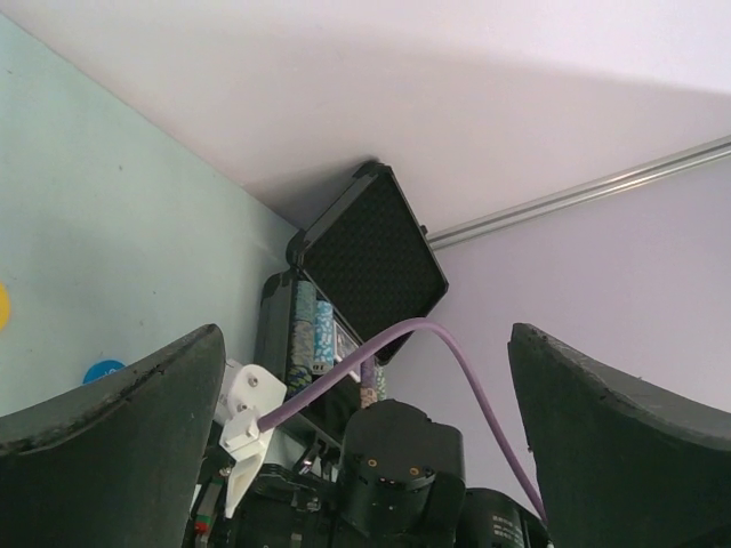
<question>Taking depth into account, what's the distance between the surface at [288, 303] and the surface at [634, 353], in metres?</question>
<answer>Around 0.616 metres.</answer>
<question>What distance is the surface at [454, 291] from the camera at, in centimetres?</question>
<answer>Around 100.5 centimetres.</answer>
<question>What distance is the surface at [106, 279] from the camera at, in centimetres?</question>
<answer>Around 43.5 centimetres.</answer>
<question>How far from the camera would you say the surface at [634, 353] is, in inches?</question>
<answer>Around 33.5 inches.</answer>
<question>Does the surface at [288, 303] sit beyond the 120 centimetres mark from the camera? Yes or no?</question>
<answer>No.</answer>
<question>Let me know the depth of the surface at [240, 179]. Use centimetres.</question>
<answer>Around 71.4 centimetres.</answer>
